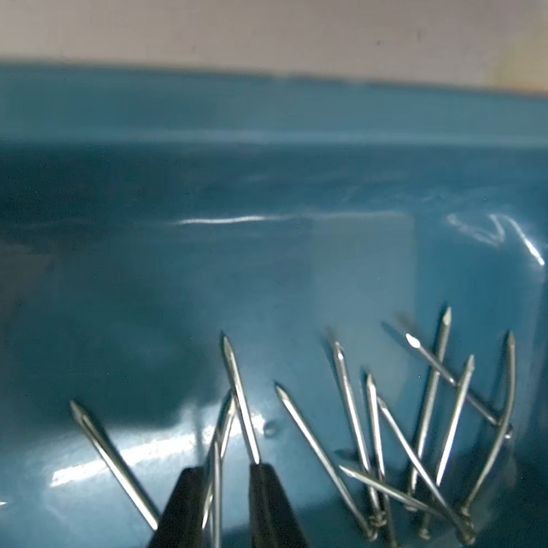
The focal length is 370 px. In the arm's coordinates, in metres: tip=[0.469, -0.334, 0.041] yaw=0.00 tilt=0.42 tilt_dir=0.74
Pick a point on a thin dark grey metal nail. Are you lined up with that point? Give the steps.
Thin dark grey metal nail: at (510, 340)
Where the gripper would land: (208, 444)
Gap right in the image ≈ 0.118 m
Gap up in the image ≈ 0.018 m
Image right, in the arm's axes = (cos(yaw), sin(yaw)) = (cos(0.00), sin(0.00)) = (1.000, 0.000)
Image up, in the arm's axes = (-sin(yaw), cos(yaw)) = (0.000, 1.000)
Move = gap right × image right + gap up × image up = 0.118 × (1.000, 0.000) + 0.018 × (0.000, 1.000) = (0.118, 0.018) m
Target = tip + move = (0.469, -0.334) + (0.118, 0.018) = (0.587, -0.316) m
Distance to move = √(0.118² + 0.018²) = 0.119 m
Lined up (within 0.02 m)? 0.119 ≥ 0.02, so no
